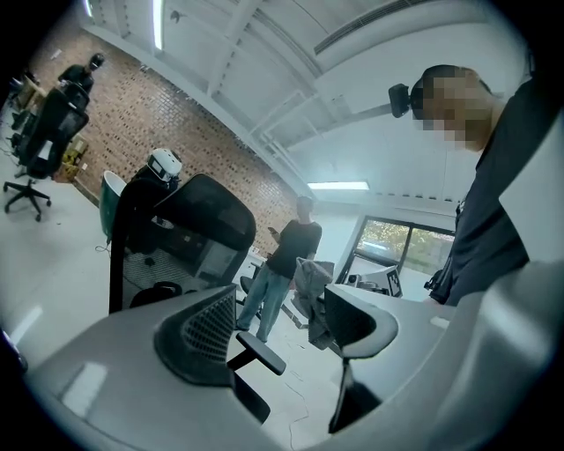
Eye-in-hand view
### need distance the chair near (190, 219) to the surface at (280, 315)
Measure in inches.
Looks like 102.8in.

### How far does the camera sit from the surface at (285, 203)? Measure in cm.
Somewhere near 315.6cm.

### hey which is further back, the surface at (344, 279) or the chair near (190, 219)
The more distant is the surface at (344, 279).

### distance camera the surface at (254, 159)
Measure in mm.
I'd estimate 2536mm.

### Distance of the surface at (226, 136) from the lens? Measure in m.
2.146m.

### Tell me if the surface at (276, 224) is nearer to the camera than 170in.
Yes.

